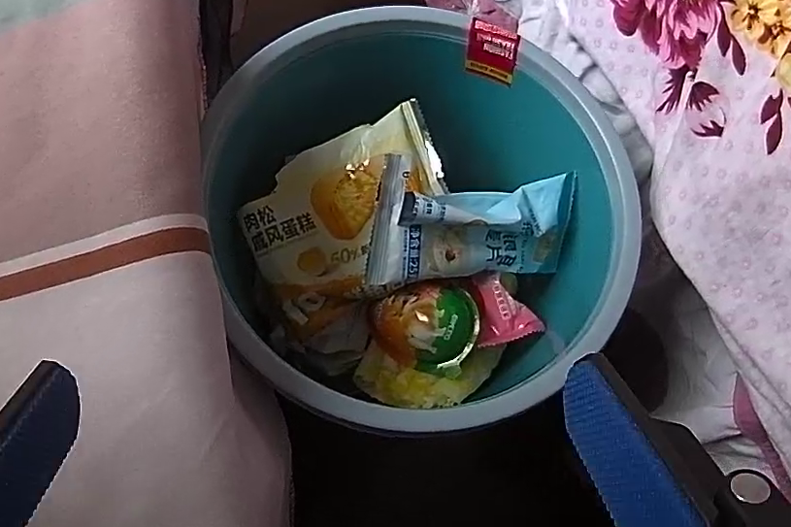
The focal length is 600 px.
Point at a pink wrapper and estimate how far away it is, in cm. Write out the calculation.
Location: (507, 319)
Edge pixels: (502, 282), (511, 341)
Size in the image = sqrt((511 - 502)^2 + (341 - 282)^2) = 60 px
Physical size ≈ 3.5 cm
Distance = focal length * physical size / size in the image = 600 * 3.5 / 60 = 35.0 cm
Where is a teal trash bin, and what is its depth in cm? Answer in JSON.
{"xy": [329, 79], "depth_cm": 35.3}
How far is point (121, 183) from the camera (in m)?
0.23
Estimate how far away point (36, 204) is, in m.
0.23
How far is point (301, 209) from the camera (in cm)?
34.0
